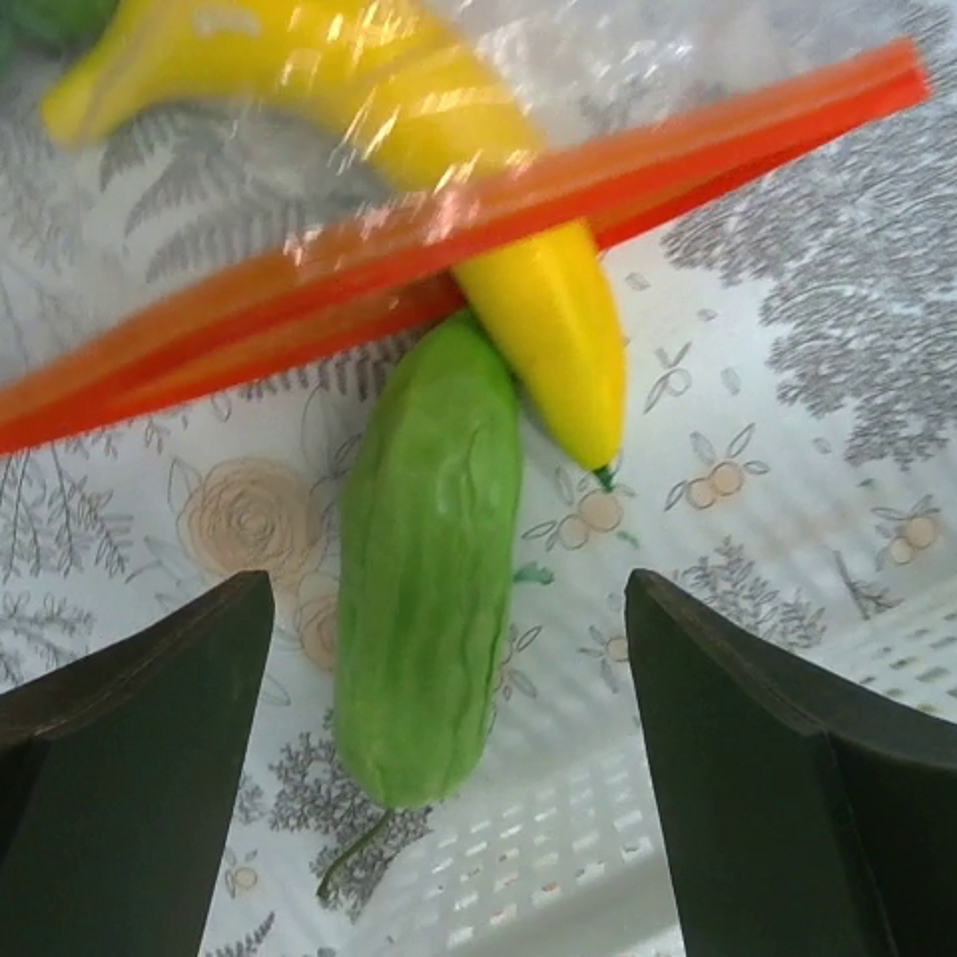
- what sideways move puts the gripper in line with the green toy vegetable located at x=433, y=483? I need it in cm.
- 0.3 cm to the left, roughly.
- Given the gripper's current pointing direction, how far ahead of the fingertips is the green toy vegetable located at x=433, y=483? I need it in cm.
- The green toy vegetable located at x=433, y=483: 3.6 cm.
